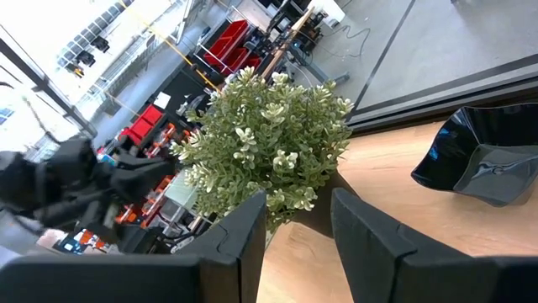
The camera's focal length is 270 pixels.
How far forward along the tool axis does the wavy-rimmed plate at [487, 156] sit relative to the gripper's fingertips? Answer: 13.7 cm
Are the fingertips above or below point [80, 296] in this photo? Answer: above
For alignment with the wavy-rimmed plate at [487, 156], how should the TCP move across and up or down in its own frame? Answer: 19.0 cm to the right; 3.5 cm down
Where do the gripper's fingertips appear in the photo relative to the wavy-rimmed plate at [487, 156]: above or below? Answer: below
